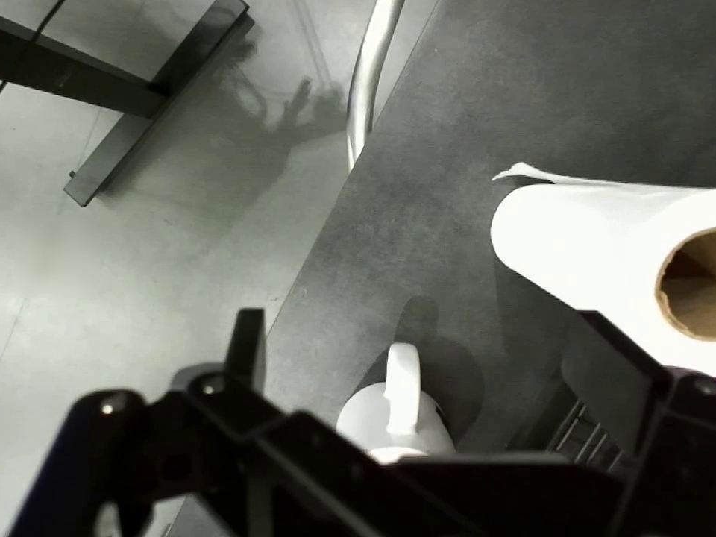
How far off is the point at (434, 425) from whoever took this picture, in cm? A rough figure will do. 39 centimetres.
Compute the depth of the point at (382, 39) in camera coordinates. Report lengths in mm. 475 millimetres.
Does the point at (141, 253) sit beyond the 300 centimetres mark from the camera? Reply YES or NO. NO.
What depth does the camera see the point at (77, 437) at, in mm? 93 millimetres.
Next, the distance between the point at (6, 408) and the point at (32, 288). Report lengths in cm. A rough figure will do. 34 centimetres.
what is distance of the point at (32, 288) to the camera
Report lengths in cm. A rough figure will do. 134 centimetres.
